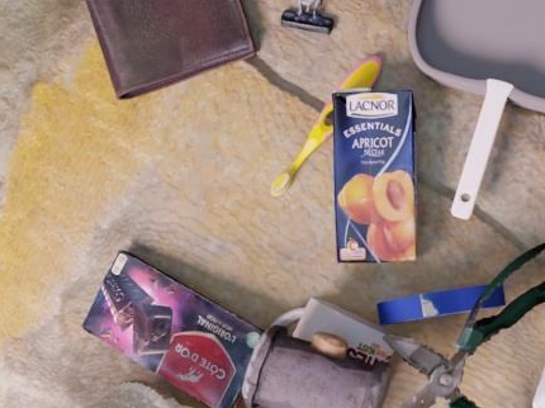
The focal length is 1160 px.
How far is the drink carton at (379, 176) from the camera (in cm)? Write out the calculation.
Edge pixels: (373, 90), (376, 262)
Real size ~ 13.1 cm
Size in the image = sqrt((376 - 373)**2 + (262 - 90)**2) = 172 px
Distance from the camera = focal length * real size / size in the image = 1160 * 13.1 / 172 = 88.3 cm
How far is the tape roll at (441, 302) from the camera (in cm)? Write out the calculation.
Edge pixels: (377, 313), (504, 294)
Real size ~ 9.6 cm
Size in the image = sqrt((504 - 377)**2 + (313 - 294)**2) = 128 px
Distance from the camera = focal length * real size / size in the image = 1160 * 9.6 / 128 = 87.0 cm
